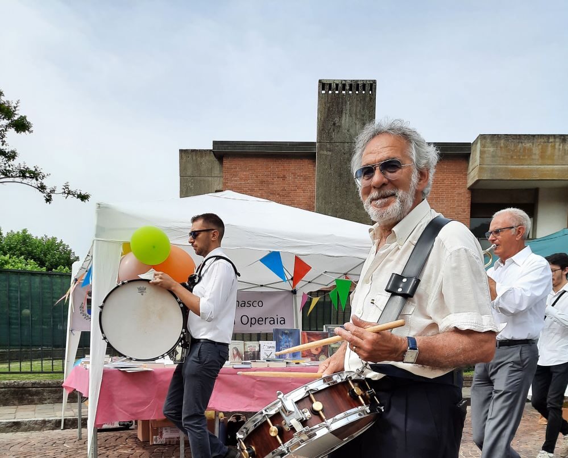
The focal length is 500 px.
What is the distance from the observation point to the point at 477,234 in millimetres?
15523

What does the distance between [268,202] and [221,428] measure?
3.12 m

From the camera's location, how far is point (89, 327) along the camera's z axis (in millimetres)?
7004

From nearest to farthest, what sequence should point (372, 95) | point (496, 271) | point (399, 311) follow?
point (399, 311) < point (496, 271) < point (372, 95)

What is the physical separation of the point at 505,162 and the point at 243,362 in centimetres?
1107

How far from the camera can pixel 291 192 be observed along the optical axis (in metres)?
14.8

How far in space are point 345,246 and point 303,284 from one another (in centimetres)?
216

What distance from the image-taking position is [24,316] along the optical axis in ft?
27.9

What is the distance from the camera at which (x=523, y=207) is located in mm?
15750

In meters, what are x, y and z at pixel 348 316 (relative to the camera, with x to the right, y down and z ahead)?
(1.37, 1.86, 10.59)

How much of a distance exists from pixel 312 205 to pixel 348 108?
2959 mm

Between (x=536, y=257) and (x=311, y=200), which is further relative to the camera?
(x=311, y=200)

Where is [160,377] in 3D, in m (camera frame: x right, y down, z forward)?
(-1.25, 1.50, 5.05)

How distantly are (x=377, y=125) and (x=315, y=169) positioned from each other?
12678mm

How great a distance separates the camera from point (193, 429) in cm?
402

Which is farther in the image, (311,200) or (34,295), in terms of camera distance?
(311,200)

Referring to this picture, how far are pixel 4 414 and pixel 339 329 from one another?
7271 millimetres

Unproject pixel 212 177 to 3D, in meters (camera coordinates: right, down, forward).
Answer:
(-2.18, -1.58, 15.23)

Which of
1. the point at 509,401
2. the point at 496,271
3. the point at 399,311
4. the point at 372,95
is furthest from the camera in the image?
the point at 372,95

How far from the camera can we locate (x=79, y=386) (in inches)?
220

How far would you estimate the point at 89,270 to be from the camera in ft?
22.3

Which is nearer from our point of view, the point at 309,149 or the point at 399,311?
the point at 399,311

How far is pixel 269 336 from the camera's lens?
10188mm
